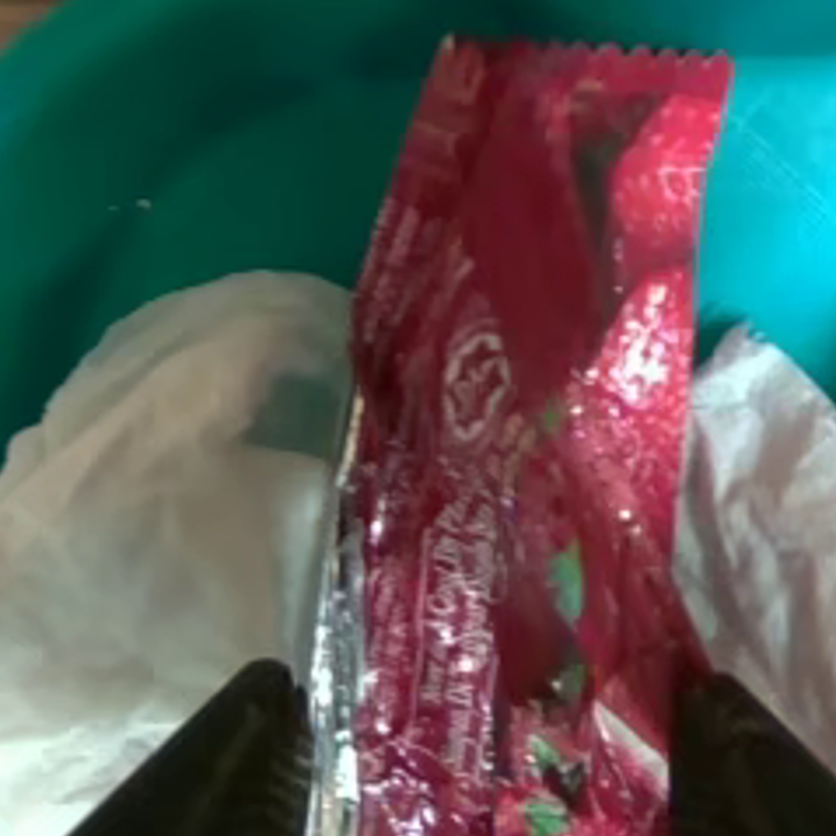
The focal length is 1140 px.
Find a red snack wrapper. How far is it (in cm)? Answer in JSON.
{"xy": [526, 292], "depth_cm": 8.2}
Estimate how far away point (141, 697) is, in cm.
9.1
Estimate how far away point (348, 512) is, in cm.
8.5
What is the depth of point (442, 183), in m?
0.085
